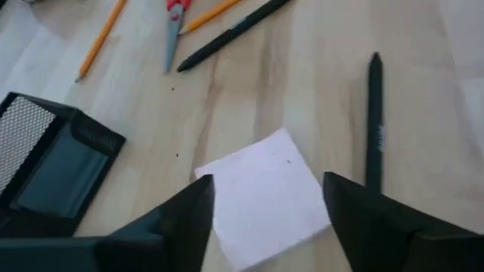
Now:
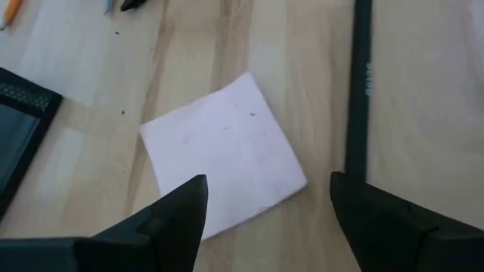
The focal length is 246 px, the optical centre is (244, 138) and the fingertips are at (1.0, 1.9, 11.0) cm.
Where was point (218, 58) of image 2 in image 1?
[259, 116]
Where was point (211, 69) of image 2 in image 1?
[253, 124]
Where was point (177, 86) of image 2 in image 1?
[224, 136]
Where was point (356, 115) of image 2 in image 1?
[372, 166]
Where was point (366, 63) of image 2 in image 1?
[379, 124]
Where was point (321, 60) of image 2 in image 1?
[343, 120]
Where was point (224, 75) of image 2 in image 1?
[264, 130]
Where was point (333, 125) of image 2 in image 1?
[353, 173]
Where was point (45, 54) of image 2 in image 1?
[112, 102]
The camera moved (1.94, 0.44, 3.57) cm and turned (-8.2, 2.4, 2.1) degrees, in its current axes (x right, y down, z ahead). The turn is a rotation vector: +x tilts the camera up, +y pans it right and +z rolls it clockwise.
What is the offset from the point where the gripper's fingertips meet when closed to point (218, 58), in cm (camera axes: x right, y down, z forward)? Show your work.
In image 1: (259, 116)
Lens distortion: small
Without the rotation = (259, 116) rotated by (8.2, -2.4, -2.1) degrees = (247, 80)
Shift in x = 247 - 218 = 29 px
Pixels from centre = 247 - 244 = 3 px
Depth = (focal length * move right - pixels from centre * move ahead) / shift = (246 * 1.94 - 3 * 3.57) / 29 = (477.24 - 10.71) / 29 = 466.53 / 29 = 16.1 cm
Right of the camera = (x - centre x) * depth / focal length = (218 - 244) * 16.1 / 246 = -1.7 cm
Down from the camera = (y - centre y) * depth / focal length = (58 - 138) * 16.1 / 246 = -5.2 cm
From the fingertips = (right, down, depth) - fingertips = (-1.7, -5.2, 16.1) - (1.0, 1.9, 11.0) = (-2.7, -7.1, 5.1) cm
Between the fingers? no
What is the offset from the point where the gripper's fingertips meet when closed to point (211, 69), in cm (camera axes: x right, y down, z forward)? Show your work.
In image 1: (253, 124)
Lens distortion: small
Without the rotation = (253, 124) rotated by (8.2, -2.4, -2.1) degrees = (242, 88)
Shift in x = 242 - 211 = 31 px
Pixels from centre = 242 - 244 = -2 px
Depth = (focal length * move right - pixels from centre * move ahead) / shift = (246 * 1.94 - (-2) * 3.57) / 31 = (477.24 - (-7.14)) / 31 = 484.38 / 31 = 15.6 cm
Right of the camera = (x - centre x) * depth / focal length = (211 - 244) * 15.6 / 246 = -2.1 cm
Down from the camera = (y - centre y) * depth / focal length = (69 - 138) * 15.6 / 246 = -4.4 cm
From the fingertips = (right, down, depth) - fingertips = (-2.1, -4.4, 15.6) - (1.0, 1.9, 11.0) = (-3.1, -6.3, 4.6) cm
Between the fingers? no
